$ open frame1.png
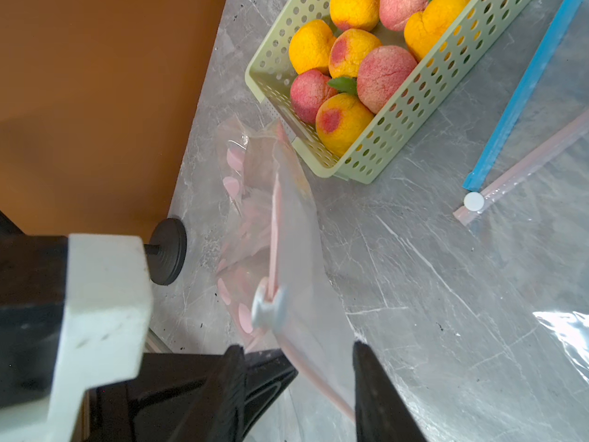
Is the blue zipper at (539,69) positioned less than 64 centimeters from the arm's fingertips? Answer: Yes.
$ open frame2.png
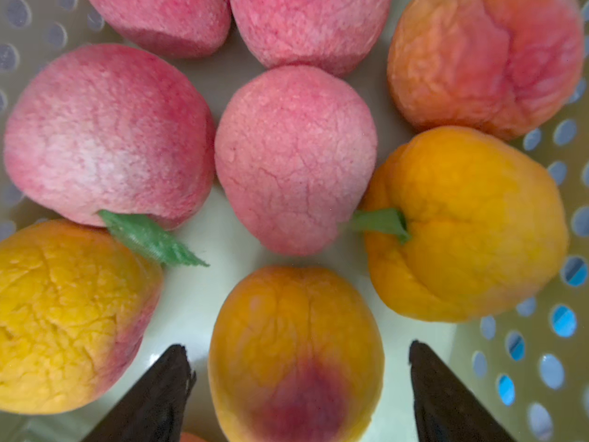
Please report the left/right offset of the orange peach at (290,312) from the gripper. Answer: Probably 0.3 centimeters left.
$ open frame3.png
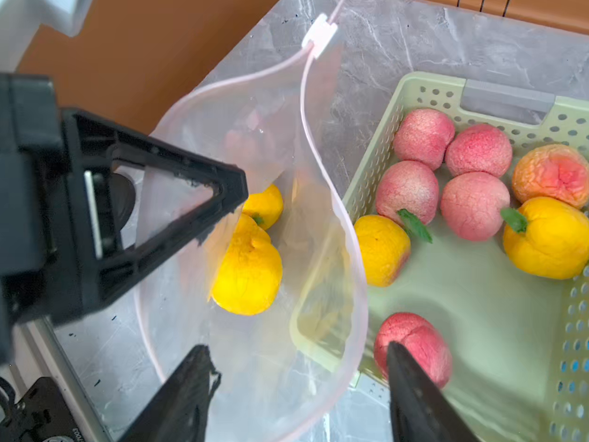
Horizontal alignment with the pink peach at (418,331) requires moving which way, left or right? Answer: For the pink peach at (418,331), it's right.
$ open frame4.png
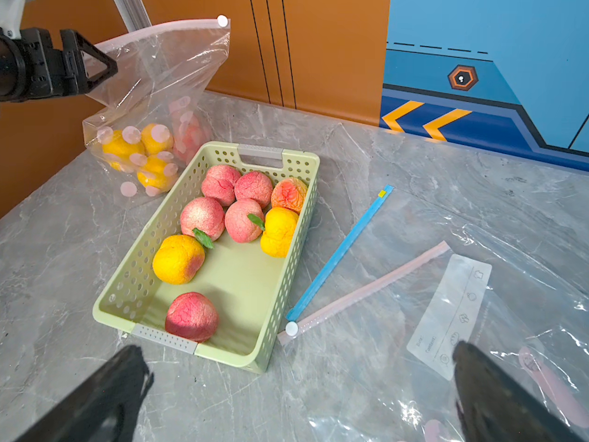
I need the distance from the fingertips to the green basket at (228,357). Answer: About 25.2 centimeters.
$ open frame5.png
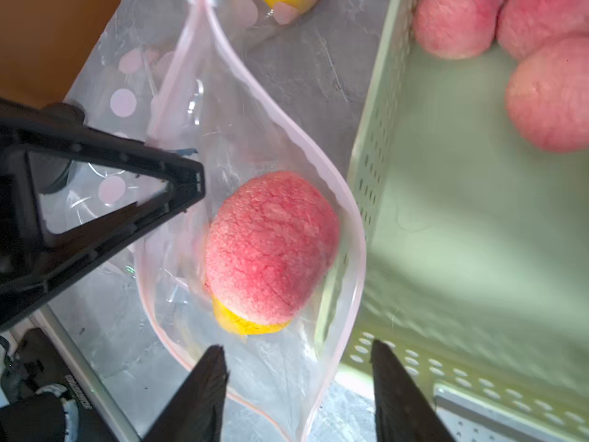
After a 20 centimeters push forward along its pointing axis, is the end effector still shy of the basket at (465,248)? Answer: No.
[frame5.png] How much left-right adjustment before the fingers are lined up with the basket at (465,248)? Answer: I'd say 12.2 centimeters right.
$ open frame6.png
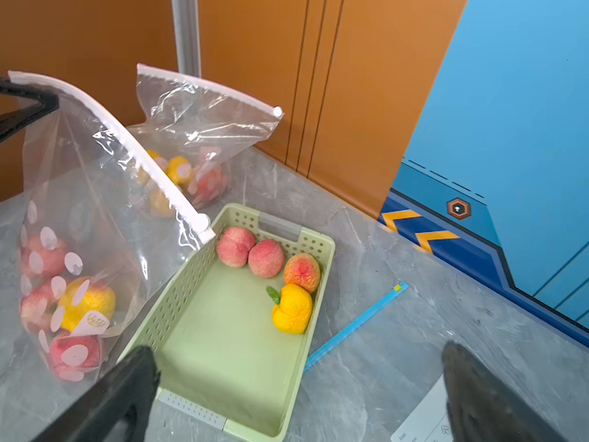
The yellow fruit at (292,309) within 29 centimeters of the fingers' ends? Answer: No.
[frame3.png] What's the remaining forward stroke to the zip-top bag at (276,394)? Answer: That'd be 12.8 centimeters.
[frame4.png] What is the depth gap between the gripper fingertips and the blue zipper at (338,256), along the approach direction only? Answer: Something like 30.8 centimeters.
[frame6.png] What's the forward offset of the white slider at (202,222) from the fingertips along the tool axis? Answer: The white slider at (202,222): 18.0 centimeters.
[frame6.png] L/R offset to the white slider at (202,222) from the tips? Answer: Approximately 9.0 centimeters left.
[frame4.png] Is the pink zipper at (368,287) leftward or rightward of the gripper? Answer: Right, I think.
